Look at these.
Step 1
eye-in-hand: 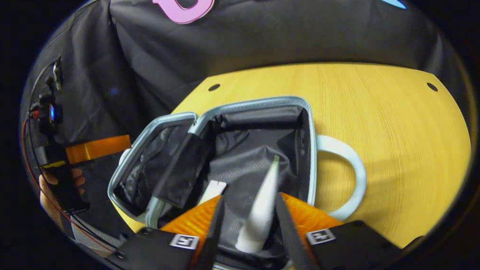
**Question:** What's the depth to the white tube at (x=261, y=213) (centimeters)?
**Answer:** About 11.6 cm

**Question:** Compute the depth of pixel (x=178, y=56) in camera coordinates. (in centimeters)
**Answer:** About 54.6 cm

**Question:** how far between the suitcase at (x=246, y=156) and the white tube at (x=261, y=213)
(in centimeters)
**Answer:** About 17.9 cm

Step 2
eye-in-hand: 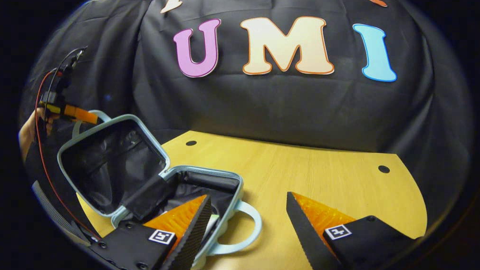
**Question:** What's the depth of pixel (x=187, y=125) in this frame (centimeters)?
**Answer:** About 76.6 cm

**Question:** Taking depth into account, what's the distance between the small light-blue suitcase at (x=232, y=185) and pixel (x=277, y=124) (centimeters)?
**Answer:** About 35.9 cm

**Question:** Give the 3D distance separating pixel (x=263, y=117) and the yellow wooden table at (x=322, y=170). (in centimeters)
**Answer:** About 33.3 cm

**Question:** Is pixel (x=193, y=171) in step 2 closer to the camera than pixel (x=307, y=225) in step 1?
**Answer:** No

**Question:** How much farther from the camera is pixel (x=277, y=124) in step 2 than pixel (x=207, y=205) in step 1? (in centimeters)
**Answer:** 50.0 cm

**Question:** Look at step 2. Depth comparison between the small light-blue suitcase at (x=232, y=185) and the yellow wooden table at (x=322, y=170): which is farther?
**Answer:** The yellow wooden table

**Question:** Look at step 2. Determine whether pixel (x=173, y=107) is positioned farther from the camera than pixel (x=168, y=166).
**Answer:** Yes

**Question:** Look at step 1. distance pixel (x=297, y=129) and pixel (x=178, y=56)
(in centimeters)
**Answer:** About 60.2 cm

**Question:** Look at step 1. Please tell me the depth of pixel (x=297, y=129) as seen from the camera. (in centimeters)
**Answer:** About 28.1 cm

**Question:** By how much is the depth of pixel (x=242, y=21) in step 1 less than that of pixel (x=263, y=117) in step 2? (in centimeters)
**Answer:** 24.7 cm

